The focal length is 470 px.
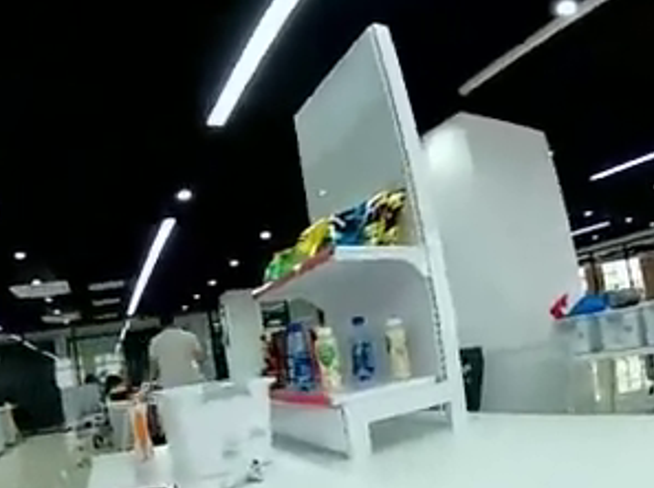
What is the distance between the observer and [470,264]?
3030 millimetres

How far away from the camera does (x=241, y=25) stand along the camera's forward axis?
8.170ft

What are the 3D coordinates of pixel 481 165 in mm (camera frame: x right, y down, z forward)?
(1076, -577, 3141)

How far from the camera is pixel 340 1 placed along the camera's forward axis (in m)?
2.509

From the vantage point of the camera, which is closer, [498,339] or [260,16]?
[260,16]

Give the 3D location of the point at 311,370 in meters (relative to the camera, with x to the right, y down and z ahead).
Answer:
(-0.044, 0.371, 1.334)

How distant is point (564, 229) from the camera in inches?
135.70

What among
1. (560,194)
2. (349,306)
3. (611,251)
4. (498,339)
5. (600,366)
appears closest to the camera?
(349,306)

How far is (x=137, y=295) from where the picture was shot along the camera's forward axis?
5753mm

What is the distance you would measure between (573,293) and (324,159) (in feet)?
8.097

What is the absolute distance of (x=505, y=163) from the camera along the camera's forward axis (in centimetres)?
329.0

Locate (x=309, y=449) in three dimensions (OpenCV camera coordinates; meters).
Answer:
(-0.048, 0.597, 1.263)

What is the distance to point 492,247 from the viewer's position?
2.949 metres

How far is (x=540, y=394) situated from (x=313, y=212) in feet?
4.827

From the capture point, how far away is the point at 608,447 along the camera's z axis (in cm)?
73.6

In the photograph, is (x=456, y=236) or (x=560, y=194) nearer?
(x=456, y=236)

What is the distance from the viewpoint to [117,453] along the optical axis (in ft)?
4.889

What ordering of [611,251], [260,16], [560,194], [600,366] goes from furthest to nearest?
[611,251] → [560,194] → [600,366] → [260,16]

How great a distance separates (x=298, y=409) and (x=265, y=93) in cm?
255.4

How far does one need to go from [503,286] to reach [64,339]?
569.1 cm

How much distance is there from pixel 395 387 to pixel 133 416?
2.864ft

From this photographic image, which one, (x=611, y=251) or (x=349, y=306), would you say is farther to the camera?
(x=611, y=251)

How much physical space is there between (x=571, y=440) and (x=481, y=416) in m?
0.481
